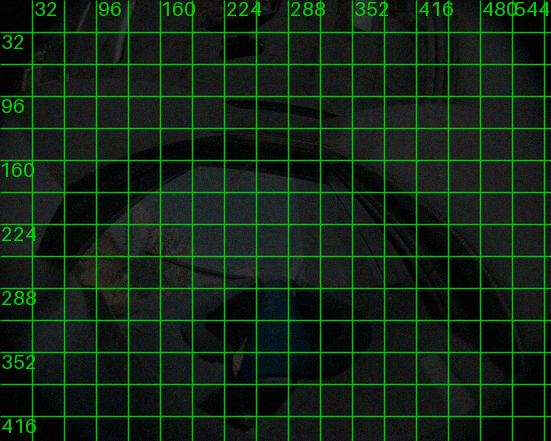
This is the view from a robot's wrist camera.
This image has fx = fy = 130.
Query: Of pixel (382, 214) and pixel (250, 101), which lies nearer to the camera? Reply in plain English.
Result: Depth-wise, of pixel (382, 214) and pixel (250, 101), the nearer is pixel (382, 214).
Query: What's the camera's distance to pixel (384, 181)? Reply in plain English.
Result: Pixel (384, 181) is at a depth of 0.284 m.
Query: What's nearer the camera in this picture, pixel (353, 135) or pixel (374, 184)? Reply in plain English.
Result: Measured from the camera, the closer of pixel (353, 135) and pixel (374, 184) is pixel (374, 184).
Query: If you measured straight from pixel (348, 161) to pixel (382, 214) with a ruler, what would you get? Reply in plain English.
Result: The distance of pixel (348, 161) from pixel (382, 214) is about 0.349 m.
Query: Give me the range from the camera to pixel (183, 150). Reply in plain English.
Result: The camera sees pixel (183, 150) at a depth of 0.448 m.
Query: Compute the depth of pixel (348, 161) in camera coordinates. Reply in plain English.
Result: In this image, the depth of pixel (348, 161) is roughly 0.488 m.
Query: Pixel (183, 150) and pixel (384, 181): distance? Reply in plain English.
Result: Pixel (183, 150) and pixel (384, 181) are 0.738 m apart.
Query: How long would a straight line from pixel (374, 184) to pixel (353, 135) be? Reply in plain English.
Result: distance from pixel (374, 184) to pixel (353, 135) is roughly 0.336 m
